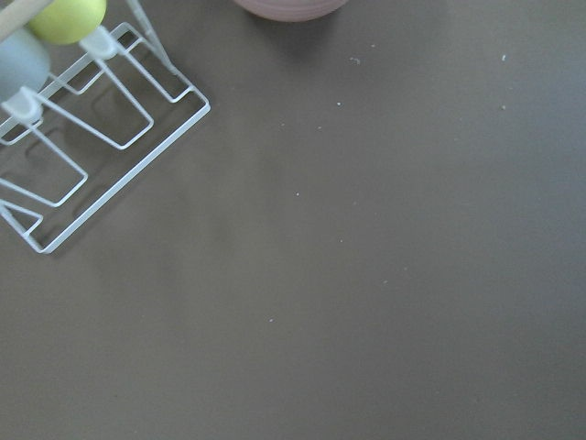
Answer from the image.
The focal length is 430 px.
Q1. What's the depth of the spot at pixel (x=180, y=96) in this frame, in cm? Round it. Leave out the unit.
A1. 45

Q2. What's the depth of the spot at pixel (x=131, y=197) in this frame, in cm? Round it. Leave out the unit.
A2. 43

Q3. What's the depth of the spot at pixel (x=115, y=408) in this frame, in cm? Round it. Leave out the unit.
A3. 40

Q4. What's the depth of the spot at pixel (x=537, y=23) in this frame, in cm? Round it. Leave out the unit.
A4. 48

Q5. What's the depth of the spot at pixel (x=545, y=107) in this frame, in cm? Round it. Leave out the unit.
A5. 47

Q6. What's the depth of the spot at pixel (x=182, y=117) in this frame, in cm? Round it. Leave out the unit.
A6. 45

